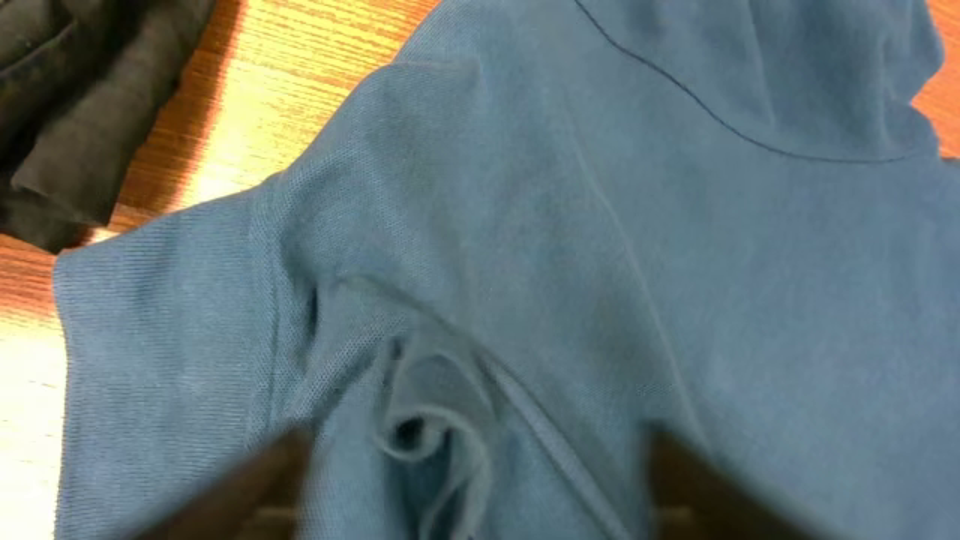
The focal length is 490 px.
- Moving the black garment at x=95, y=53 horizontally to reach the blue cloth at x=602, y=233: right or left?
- right
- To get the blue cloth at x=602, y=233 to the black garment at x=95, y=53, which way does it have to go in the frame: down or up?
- up
